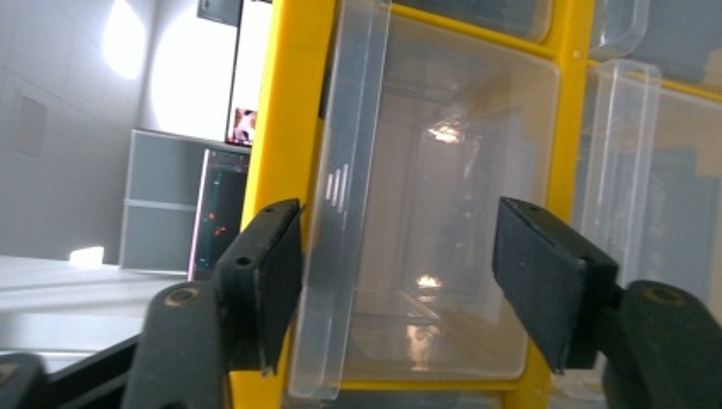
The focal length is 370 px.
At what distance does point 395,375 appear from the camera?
120 millimetres

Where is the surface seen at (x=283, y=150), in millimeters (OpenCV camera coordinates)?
(-23, -16, 107)

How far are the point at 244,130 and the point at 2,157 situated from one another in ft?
4.981

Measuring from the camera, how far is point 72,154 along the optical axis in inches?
97.20

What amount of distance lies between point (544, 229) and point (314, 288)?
6.3 centimetres

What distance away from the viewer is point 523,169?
0.132 meters

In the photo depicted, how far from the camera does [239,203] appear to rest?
5.202 feet

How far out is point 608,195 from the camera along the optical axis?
129 mm

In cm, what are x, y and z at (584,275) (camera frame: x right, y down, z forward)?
(4.2, 1.3, 6.8)

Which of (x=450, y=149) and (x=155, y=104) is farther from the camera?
(x=155, y=104)

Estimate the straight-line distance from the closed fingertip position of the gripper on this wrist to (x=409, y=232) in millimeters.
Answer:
12

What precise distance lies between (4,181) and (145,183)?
1021 millimetres

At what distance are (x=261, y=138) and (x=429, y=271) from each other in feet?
0.226

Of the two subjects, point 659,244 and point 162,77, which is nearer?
point 659,244

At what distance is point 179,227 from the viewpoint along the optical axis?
175.5cm

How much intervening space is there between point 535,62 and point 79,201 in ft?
10.370

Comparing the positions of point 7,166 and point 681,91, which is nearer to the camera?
point 681,91

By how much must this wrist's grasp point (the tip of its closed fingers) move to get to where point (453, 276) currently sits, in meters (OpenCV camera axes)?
(0.022, 0.017, 0.012)

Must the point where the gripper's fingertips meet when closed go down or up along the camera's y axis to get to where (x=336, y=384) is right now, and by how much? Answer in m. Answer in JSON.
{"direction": "down", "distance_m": 0.044}

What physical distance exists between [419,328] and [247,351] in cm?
6.9

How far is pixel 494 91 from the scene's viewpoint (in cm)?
12.9

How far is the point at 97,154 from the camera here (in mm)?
2697

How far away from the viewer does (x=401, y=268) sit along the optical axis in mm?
123

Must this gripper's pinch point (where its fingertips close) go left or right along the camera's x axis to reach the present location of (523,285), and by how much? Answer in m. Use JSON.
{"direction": "right", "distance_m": 0.029}

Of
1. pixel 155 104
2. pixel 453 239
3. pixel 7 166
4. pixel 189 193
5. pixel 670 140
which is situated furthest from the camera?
pixel 155 104

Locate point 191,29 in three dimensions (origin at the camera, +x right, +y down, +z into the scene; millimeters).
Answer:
(-1451, -1490, 3129)

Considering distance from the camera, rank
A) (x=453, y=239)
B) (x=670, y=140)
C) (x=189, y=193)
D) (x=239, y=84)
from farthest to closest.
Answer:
(x=189, y=193), (x=239, y=84), (x=670, y=140), (x=453, y=239)
